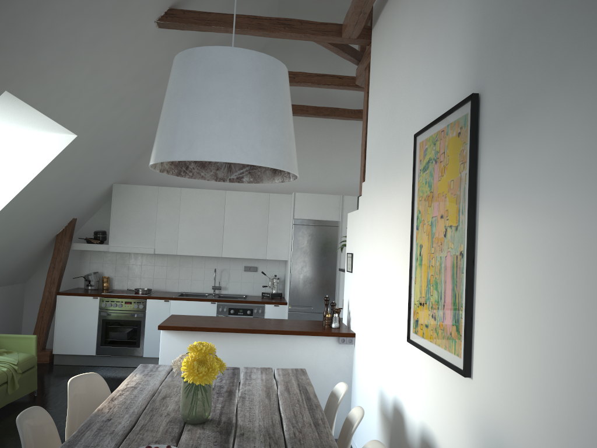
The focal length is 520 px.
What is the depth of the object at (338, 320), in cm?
478.2
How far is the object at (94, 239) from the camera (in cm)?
710.7
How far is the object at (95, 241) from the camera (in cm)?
707.5
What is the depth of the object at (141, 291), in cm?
698.9
